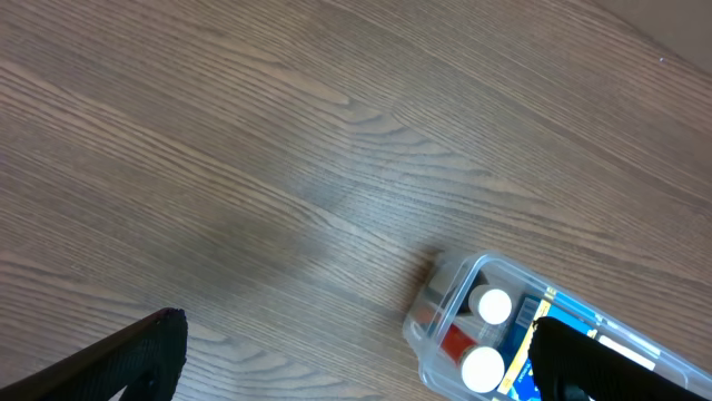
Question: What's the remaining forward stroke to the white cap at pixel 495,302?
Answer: 0.162m

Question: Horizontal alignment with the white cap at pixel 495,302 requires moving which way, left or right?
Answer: right

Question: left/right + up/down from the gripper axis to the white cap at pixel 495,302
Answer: 0.115m right, 0.135m down

